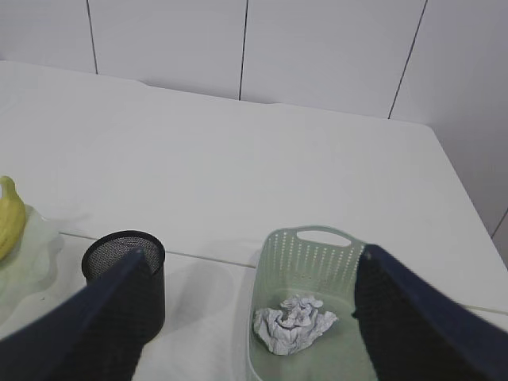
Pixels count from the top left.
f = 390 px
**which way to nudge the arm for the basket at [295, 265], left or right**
right

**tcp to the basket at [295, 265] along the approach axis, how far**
0.319 m

